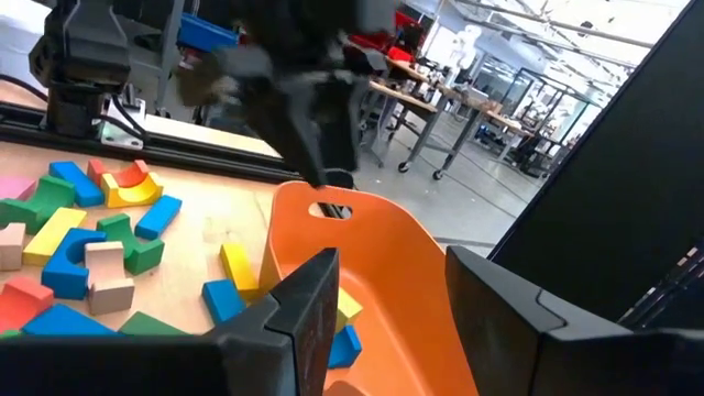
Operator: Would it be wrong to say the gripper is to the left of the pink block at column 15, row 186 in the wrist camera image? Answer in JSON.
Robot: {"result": "yes"}
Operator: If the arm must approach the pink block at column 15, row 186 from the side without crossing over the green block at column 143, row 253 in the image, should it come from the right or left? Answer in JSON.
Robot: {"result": "left"}
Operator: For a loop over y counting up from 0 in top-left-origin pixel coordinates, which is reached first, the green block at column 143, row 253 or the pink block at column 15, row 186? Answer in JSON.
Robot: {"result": "the pink block"}
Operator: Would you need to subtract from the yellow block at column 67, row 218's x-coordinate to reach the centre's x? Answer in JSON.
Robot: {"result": "no"}
